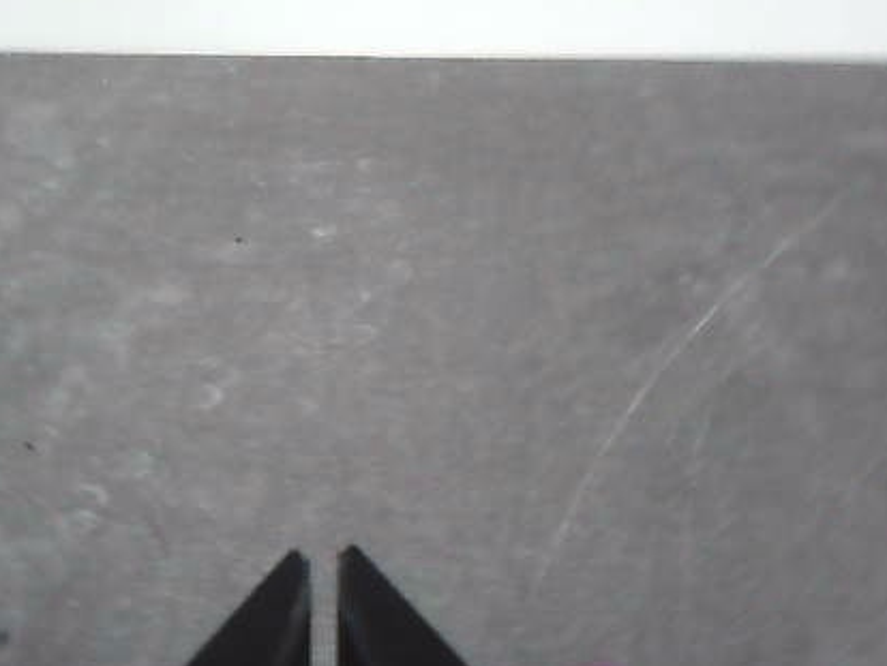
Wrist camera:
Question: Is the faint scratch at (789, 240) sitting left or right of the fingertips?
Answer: right

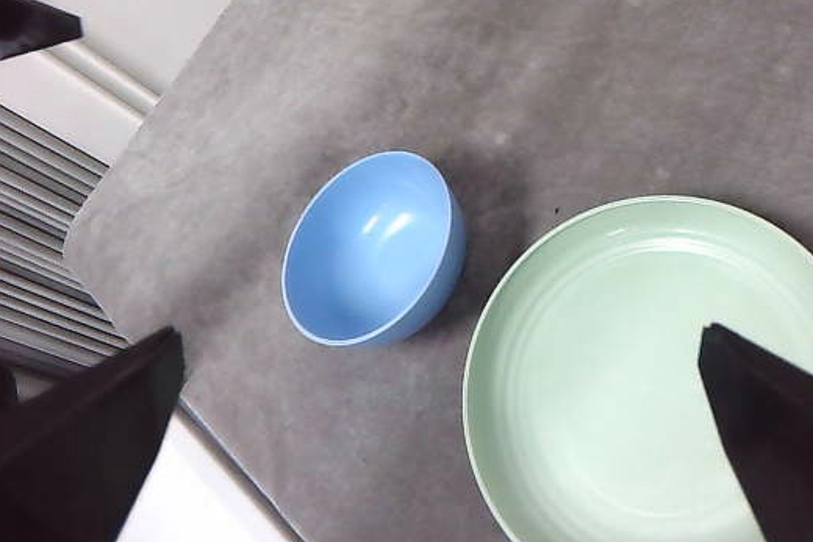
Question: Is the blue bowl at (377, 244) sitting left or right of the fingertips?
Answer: left

